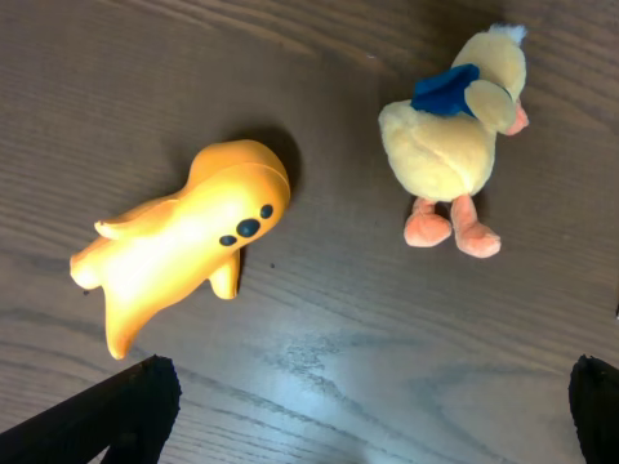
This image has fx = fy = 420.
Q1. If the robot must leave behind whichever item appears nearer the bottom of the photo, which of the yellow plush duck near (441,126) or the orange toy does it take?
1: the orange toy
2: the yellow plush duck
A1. 2

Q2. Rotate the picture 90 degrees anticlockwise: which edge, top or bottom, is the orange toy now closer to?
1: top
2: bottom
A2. 2

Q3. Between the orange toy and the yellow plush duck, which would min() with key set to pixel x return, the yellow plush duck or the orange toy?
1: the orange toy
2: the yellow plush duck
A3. 1

